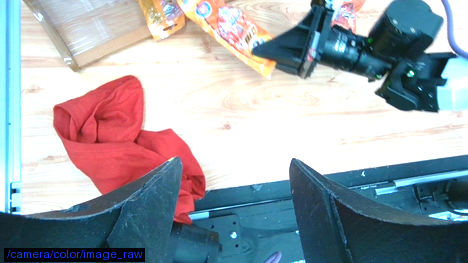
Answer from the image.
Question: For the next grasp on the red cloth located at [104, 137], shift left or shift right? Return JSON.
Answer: {"answer": "left"}

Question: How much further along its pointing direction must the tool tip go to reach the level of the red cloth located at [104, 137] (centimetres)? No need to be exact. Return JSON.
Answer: {"answer_cm": 15}

